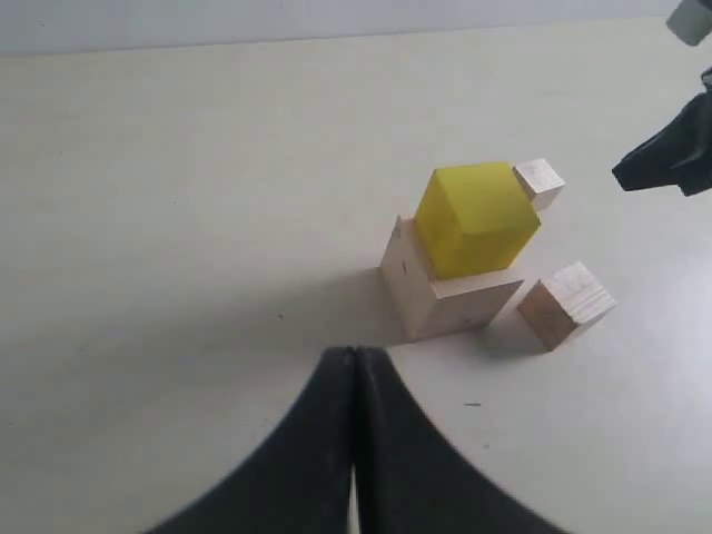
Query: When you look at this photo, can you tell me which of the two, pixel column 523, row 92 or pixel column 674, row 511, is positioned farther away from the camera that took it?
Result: pixel column 523, row 92
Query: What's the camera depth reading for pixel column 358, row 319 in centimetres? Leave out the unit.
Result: 46.8
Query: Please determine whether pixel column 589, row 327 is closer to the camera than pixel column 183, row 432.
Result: No.
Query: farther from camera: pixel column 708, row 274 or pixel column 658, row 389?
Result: pixel column 708, row 274
